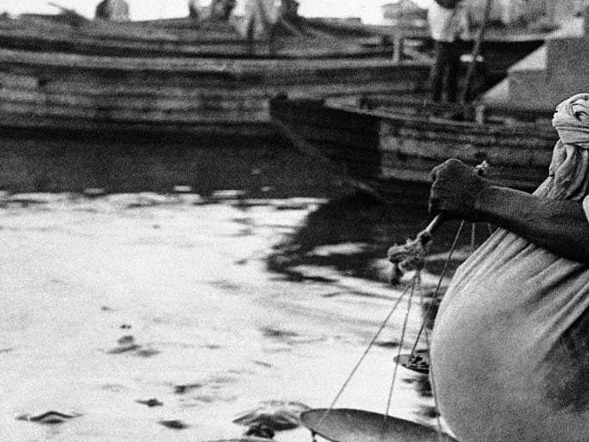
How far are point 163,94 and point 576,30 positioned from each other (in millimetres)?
7308

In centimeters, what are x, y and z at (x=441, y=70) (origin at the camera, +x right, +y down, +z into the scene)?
(157, -161, 1670)

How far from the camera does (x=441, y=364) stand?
2543mm

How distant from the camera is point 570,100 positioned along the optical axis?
2559 mm

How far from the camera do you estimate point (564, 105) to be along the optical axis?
2.58 meters

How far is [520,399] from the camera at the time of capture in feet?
8.13

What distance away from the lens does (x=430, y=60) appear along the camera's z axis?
21.1 m

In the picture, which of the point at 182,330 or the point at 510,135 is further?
the point at 510,135

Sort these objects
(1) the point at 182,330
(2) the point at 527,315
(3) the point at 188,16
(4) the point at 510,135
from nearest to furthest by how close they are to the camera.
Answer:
(2) the point at 527,315, (1) the point at 182,330, (4) the point at 510,135, (3) the point at 188,16

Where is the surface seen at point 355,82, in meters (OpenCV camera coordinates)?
(0.78, -1.78, 20.06)

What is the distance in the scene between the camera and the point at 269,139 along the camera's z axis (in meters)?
20.7

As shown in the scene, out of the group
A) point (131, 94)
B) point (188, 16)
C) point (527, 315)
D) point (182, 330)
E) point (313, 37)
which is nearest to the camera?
point (527, 315)

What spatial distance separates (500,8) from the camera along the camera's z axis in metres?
27.5

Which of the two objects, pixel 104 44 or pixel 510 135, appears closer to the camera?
pixel 510 135

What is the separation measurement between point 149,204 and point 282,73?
226 inches

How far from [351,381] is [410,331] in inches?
54.6

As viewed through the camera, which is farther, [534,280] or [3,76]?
[3,76]

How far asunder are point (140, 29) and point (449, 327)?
22420 mm

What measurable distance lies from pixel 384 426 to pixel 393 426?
34 mm

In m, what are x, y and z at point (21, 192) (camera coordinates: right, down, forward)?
(-2.75, -0.28, 15.46)

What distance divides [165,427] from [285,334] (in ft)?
7.05

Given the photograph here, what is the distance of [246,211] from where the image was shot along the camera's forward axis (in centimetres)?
1454

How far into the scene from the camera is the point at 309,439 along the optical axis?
275 inches
